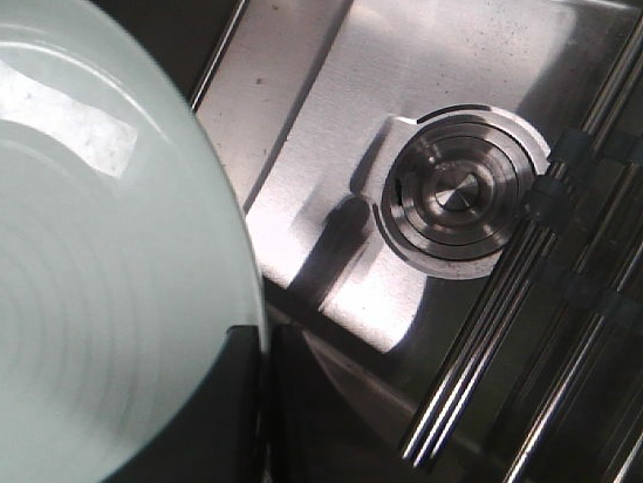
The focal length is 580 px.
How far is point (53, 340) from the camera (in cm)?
15.8
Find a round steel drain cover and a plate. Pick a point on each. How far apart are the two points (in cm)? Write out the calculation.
Round steel drain cover: pixel (457, 183), depth: about 45.4 cm
Plate: pixel (74, 265), depth: about 15.4 cm
Gap in the image plane: about 20.5 cm
Depth gap = 45.4 - 15.4 = 30.0 cm
Distance = sqrt(gap in the image plane^2 + depth gap^2) = sqrt(20.5^2 + 30.0^2) = 36.3 cm
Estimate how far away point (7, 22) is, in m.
0.141
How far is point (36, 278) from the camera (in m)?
0.161
